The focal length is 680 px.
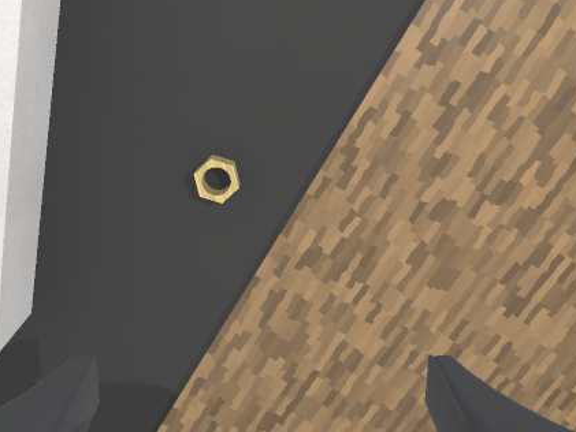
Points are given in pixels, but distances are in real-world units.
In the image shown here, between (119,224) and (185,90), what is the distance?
3.8cm

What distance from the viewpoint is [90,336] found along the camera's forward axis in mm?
178

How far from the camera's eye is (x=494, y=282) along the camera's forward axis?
0.992 meters

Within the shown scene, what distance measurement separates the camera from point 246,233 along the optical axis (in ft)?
0.555

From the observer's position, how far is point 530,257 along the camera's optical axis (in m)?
0.981

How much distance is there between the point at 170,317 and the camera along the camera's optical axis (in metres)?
0.176

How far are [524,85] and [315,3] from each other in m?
0.823

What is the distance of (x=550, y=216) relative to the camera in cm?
96.2

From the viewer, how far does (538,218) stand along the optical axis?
3.160 ft

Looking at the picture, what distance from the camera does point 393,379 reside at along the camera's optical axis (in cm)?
104.0

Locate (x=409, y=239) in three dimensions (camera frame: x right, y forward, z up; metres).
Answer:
(0.173, 0.972, -0.034)

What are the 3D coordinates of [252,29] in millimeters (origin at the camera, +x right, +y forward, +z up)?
(-8, 155, 42)
